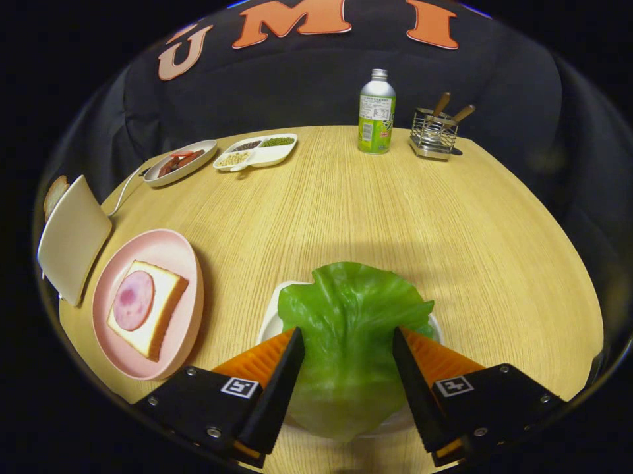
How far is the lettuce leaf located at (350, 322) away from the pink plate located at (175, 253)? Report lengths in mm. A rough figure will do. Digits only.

222

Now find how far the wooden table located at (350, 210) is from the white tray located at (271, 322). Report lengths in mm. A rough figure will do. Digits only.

174

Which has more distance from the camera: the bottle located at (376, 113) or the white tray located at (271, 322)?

bottle

